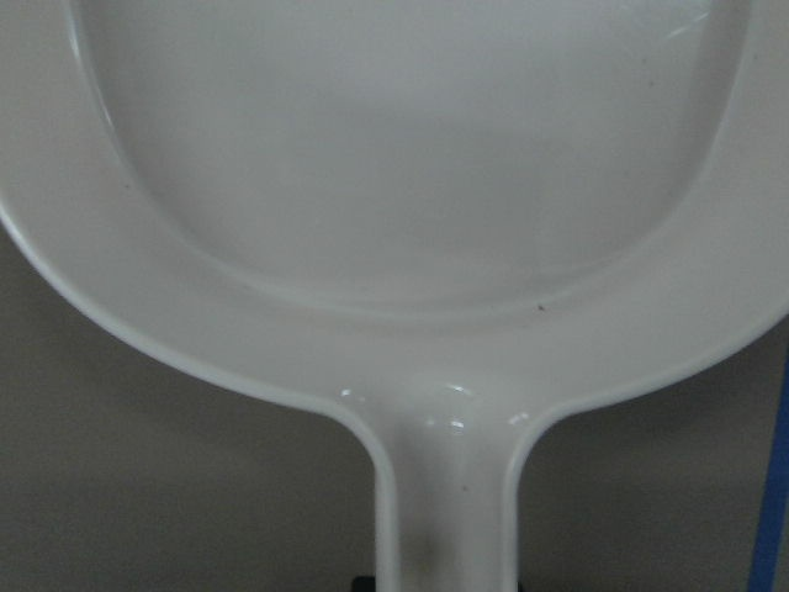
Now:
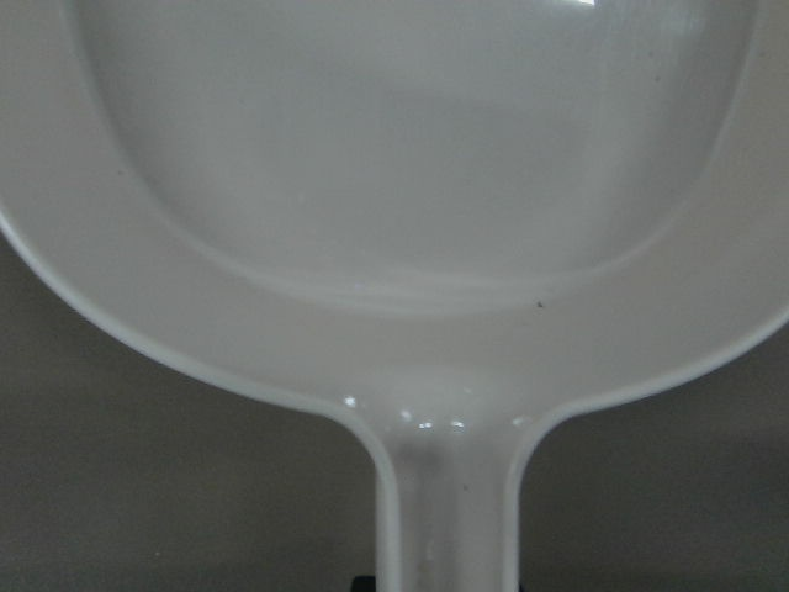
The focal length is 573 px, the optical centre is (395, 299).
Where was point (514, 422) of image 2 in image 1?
moved
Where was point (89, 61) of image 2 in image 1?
out of view
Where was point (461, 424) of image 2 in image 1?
moved
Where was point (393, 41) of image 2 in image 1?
out of view
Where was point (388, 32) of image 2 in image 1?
out of view
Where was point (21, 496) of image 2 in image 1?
out of view
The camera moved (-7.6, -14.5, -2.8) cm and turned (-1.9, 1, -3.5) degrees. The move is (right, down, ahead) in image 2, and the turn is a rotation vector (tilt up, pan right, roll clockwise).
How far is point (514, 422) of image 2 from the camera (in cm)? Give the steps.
In image 1: it moved, so can't triangulate
Estimated depth ≈ 14.3 cm
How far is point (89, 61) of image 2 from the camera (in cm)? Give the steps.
In image 1: out of view, so can't triangulate
Estimated depth ≈ 15.9 cm
